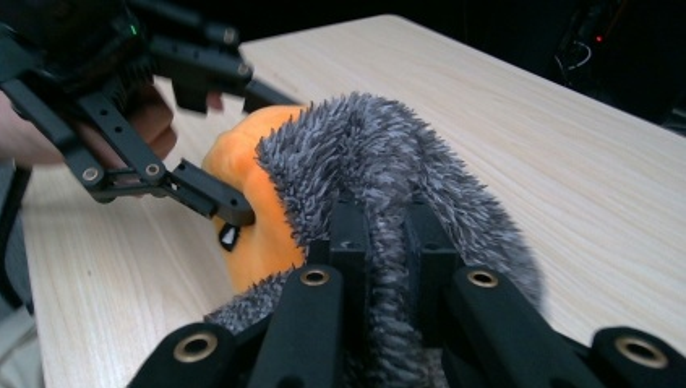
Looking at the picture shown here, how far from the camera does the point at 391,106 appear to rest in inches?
5.73

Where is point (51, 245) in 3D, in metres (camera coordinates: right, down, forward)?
(-0.214, 0.038, 0.255)

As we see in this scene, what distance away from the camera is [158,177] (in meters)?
0.15

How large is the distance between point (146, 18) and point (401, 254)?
178 millimetres

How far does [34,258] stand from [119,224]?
55 millimetres

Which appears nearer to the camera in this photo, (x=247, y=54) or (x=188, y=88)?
(x=188, y=88)

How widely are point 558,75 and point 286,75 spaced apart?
5.298 ft

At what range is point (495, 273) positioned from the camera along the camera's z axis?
7.1 centimetres

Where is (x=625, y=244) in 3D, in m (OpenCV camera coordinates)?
(0.224, 0.040, 0.279)

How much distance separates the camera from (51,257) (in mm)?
248

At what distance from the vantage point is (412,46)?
1.855 ft

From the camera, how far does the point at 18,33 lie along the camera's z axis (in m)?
0.14

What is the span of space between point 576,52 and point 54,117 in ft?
6.42

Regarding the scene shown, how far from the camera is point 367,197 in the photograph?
0.319 ft

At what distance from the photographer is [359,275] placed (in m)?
0.07

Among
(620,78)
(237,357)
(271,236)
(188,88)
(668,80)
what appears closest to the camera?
(237,357)

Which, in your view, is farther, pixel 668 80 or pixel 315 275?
pixel 668 80
